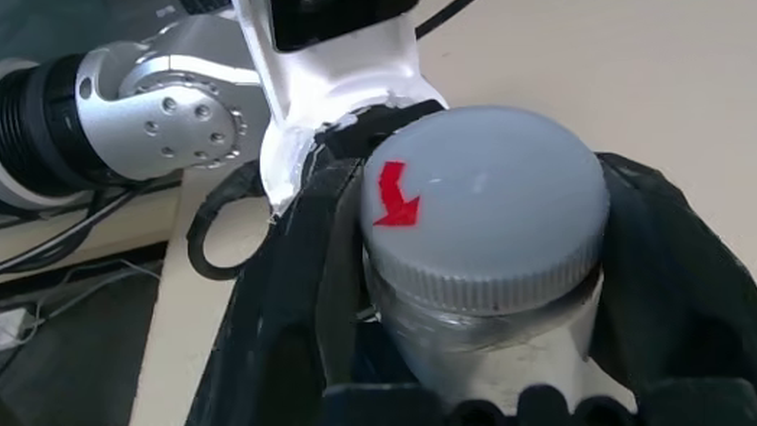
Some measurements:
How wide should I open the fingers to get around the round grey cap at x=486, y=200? 4.7 cm
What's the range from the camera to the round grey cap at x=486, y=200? 11.1 cm
